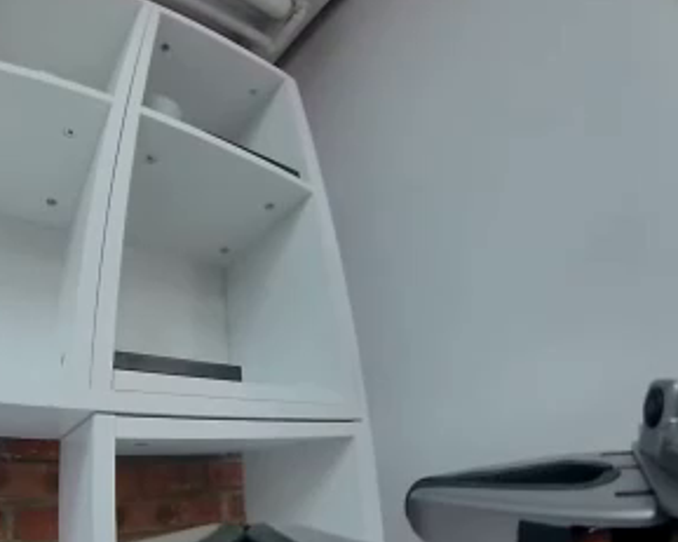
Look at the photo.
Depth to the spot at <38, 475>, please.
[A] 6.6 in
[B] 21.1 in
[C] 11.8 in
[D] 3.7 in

C

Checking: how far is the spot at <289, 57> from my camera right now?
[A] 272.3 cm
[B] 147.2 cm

B

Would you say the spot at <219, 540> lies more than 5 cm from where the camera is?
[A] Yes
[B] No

A

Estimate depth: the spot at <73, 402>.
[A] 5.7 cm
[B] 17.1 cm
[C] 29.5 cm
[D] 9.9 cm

B

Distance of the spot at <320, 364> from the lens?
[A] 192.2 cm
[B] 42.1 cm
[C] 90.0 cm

B

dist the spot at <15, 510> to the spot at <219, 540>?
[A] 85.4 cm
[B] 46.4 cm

B

